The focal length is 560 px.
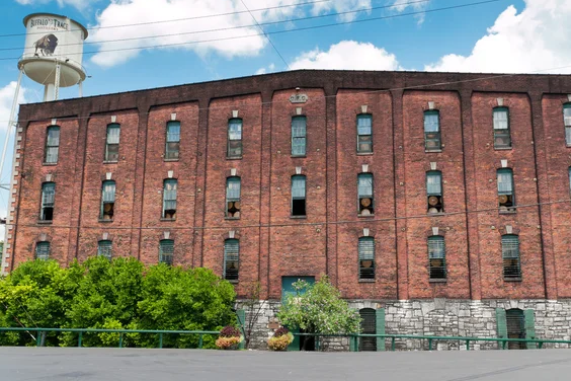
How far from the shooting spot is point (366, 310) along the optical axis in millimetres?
27647

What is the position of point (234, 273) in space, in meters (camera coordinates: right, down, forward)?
(-2.65, 4.28, 29.23)

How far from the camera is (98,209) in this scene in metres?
31.9

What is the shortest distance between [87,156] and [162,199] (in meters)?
5.67

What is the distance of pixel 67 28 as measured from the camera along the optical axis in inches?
1546

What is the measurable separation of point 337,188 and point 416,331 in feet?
26.1

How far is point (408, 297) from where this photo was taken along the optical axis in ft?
89.9

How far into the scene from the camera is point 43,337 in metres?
24.7

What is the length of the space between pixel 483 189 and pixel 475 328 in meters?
6.86

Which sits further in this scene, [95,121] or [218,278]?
[95,121]

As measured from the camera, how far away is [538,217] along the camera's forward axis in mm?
27977

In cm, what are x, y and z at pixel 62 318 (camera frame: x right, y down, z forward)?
(-1067, 612, 2692)

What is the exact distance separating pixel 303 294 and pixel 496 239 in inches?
392

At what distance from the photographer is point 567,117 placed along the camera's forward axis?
95.4 feet

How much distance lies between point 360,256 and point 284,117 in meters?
8.36

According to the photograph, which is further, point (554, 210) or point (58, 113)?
point (58, 113)

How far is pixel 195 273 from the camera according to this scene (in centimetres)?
2719

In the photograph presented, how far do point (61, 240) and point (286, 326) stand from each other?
14801mm

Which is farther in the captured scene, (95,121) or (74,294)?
(95,121)

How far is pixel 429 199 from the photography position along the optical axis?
2855cm

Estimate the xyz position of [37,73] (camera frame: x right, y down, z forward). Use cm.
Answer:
(-1689, -798, 3856)
